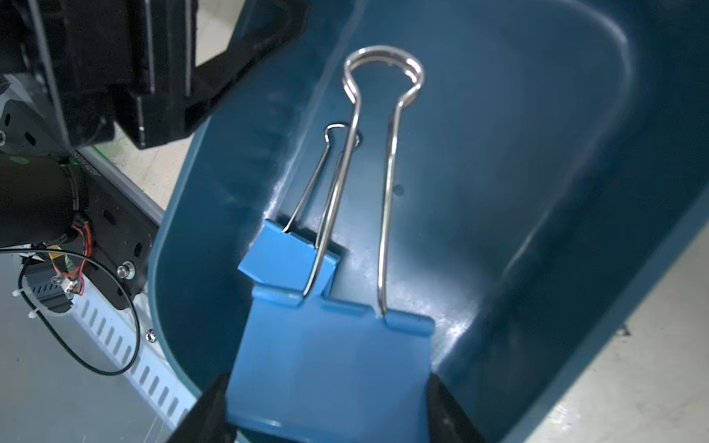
The range from the camera to point [152, 215] is 0.243m.
As far as I can tell, point [106, 176] is 0.252m from the camera.
The camera's distance to point [119, 357] comes out to 0.266m.
Of point [243, 348] and point [517, 424], nearest the camera position is point [243, 348].
The direct distance between point [119, 357] and point [106, 176] works out to 0.139m.
